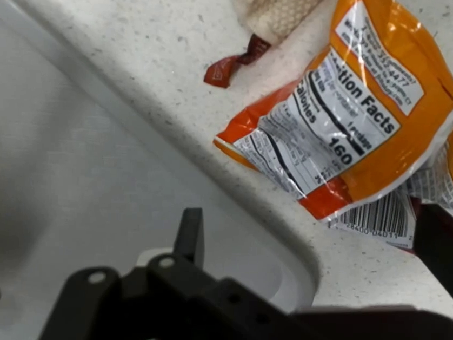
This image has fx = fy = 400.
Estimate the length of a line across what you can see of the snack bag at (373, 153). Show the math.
Physical size ~ 8.1 cm
Endpoints: (318, 219), (447, 68)
Size in the image = sqrt((447 - 318)**2 + (219 - 68)**2) = 199 px
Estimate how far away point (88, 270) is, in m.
0.108
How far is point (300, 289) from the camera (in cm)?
26.6
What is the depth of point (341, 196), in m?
0.165
